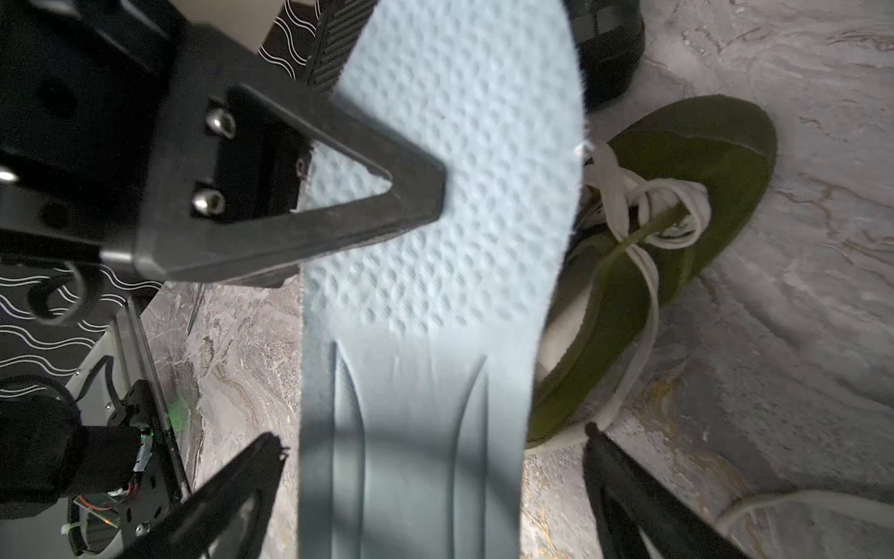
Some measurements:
Suppose the olive green sneaker at (x=678, y=194) was accidentally set down in the pale blue insole at (x=450, y=290)'s spot. To return it, should it go right or left in this view? Answer: right
If you tore the picture into two strips with a vertical tear separating the olive green sneaker at (x=678, y=194) from the pale blue insole at (x=450, y=290), which strip would the pale blue insole at (x=450, y=290) be on, the left or right strip? Answer: left
If a horizontal line swept down the image from its top edge, which would it touch first, the pale blue insole at (x=450, y=290) or the olive green sneaker at (x=678, y=194)? Answer: the olive green sneaker
